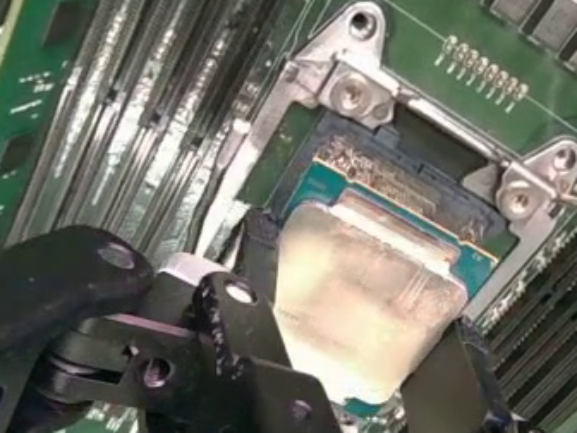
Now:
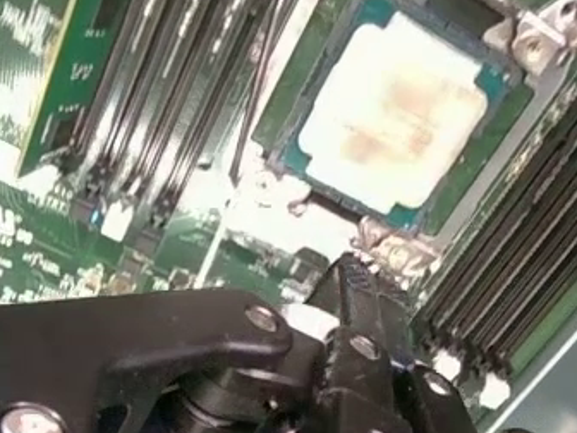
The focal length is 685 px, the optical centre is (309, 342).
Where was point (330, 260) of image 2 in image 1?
hidden
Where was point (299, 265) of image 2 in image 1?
hidden
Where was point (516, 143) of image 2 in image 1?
[497, 288]
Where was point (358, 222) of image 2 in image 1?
hidden
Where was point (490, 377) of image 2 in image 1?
out of view
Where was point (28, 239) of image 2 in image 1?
out of view
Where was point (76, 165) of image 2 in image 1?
out of view
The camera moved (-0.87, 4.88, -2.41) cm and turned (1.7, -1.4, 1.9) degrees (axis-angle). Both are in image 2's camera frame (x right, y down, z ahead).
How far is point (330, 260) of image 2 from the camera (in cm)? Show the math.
In image 1: hidden, so can't triangulate
Estimated depth ≈ 21.5 cm
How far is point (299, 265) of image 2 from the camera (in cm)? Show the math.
In image 1: hidden, so can't triangulate
Estimated depth ≈ 22.4 cm
